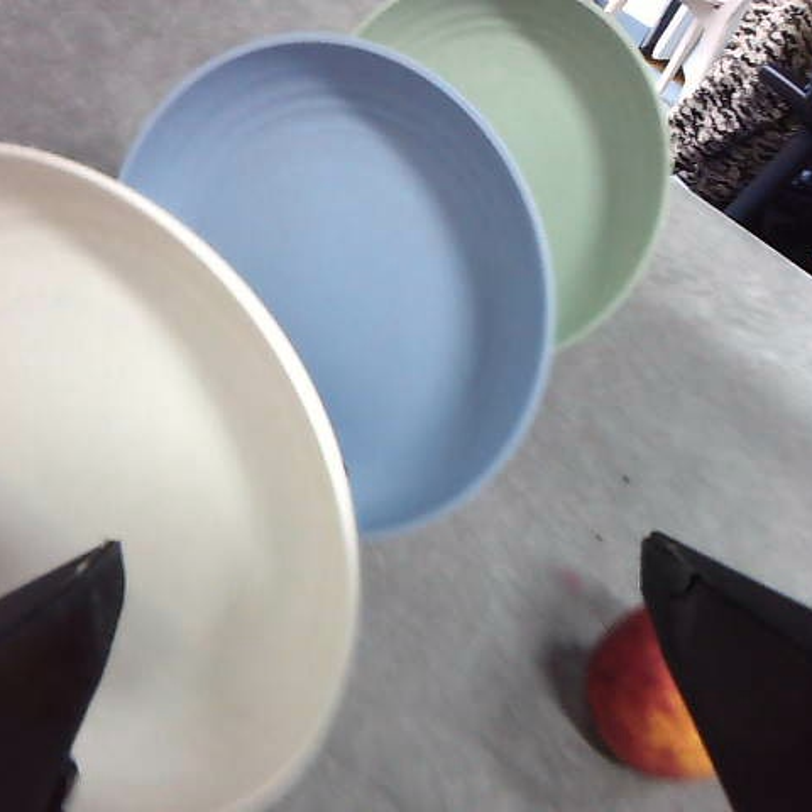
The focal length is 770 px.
Quick one: in the image, is the apple down or up from the blue plate seen at [356, 190]?
Down
In relation to the apple, is the blue plate seen at [356, 190] right or left in the image?
Left
Is it true that advancing the gripper 6 centimetres would make its fingertips undershoot the apple?
Yes
